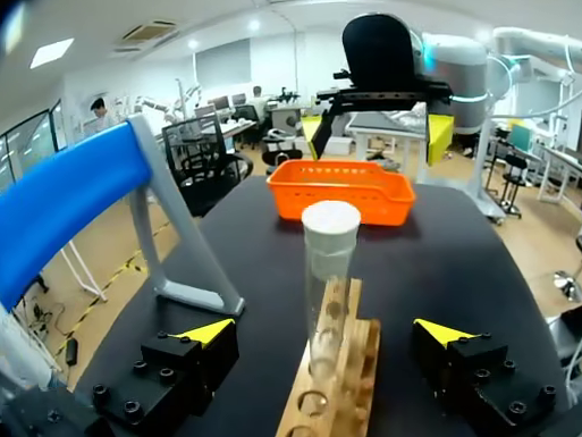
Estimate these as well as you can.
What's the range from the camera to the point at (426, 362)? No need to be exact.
Close to 7cm.
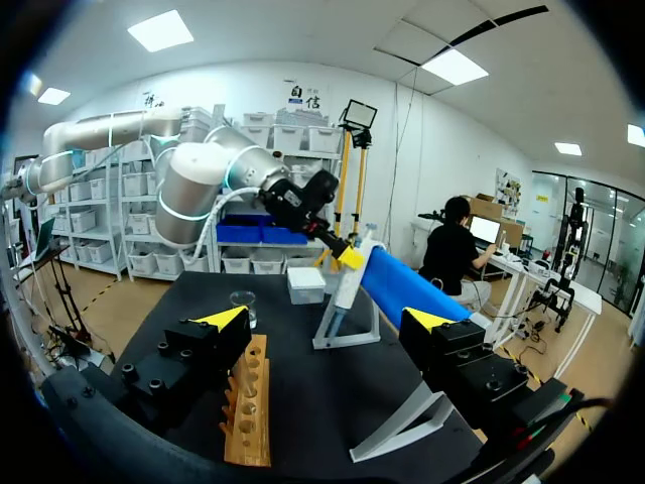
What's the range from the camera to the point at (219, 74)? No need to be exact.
Close to 176cm.
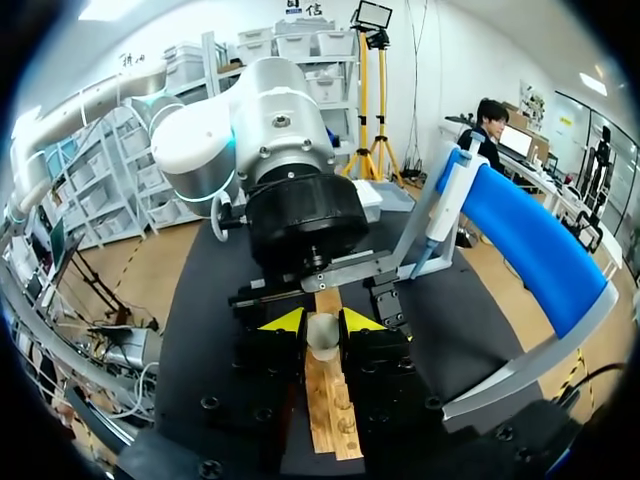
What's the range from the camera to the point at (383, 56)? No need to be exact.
Close to 130cm.
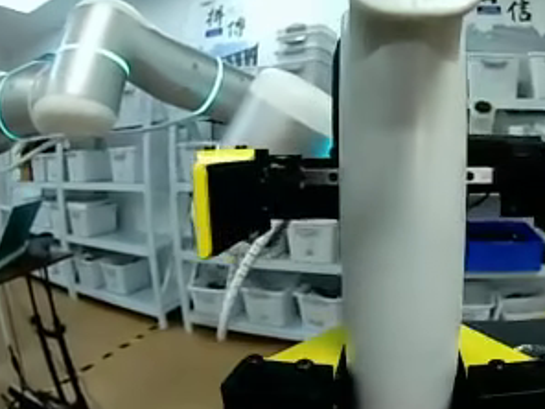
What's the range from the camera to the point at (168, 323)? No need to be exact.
Close to 264cm.
